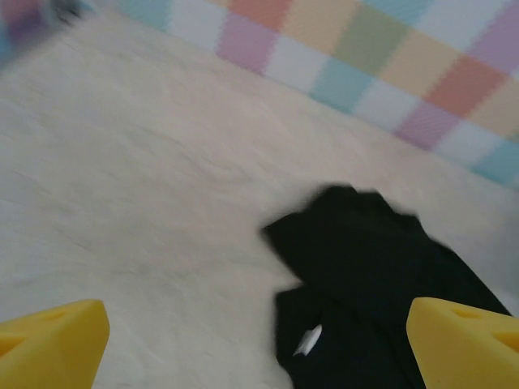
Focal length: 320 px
Q: Is the small white tag located at (308, 341) to your left, gripper-wise? Answer yes or no.
A: No.
Q: gripper pushed 6 cm where it points... still short of the small white tag located at (308, 341)? Answer yes or no.
A: Yes.
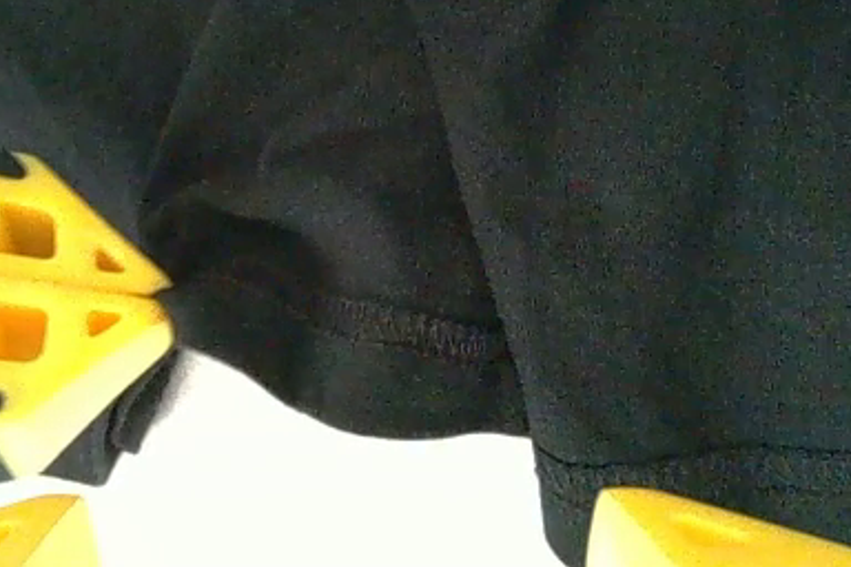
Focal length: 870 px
Q: Is the hem located at (404, 328) to your left, gripper-wise? Answer yes or no.
A: No.
Q: gripper pushed 3 cm where it points... still short of the hem located at (404, 328)? Answer yes or no.
A: Yes.
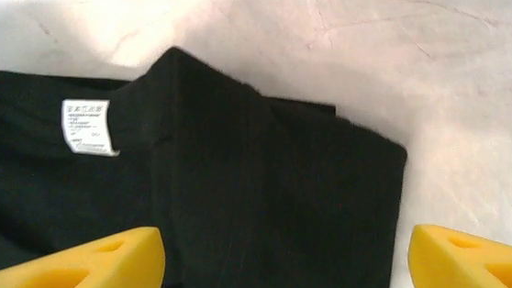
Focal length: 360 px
Q: Is the white care label located at (86, 127) to your left, gripper-wise? Answer yes or no.
A: Yes.
Q: gripper pushed 10 cm where it points... still short of the white care label located at (86, 127)? Answer yes or no.
A: No.
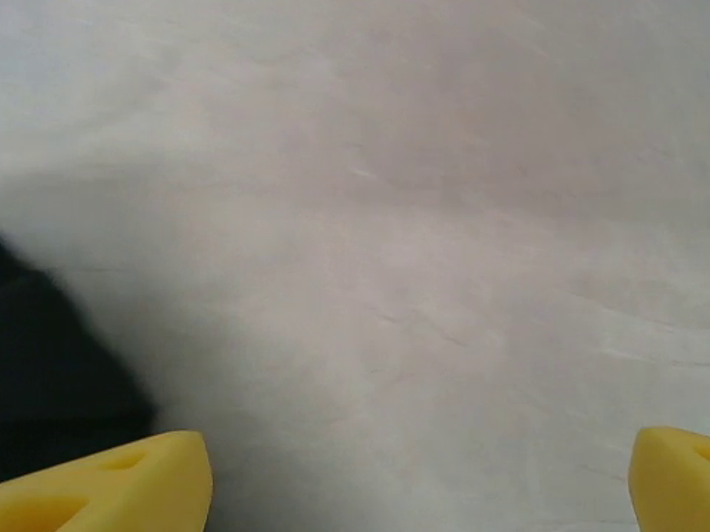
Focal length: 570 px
Q: Is the t-shirt located at (20, 365) to your left, gripper-wise? Answer yes or no.
A: Yes.
Q: gripper pushed 4 cm where it points... still short of the t-shirt located at (20, 365)? Answer yes or no.
A: Yes.
